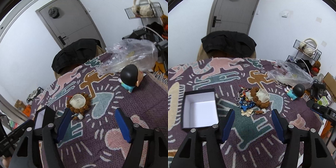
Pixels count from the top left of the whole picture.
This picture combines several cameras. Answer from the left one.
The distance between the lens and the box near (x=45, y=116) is 286 millimetres.
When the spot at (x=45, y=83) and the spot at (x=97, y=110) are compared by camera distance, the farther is the spot at (x=45, y=83).
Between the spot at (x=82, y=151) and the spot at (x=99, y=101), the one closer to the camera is the spot at (x=82, y=151).
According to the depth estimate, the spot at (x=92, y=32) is 1452 millimetres from the camera.
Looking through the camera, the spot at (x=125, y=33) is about 734 millimetres away.
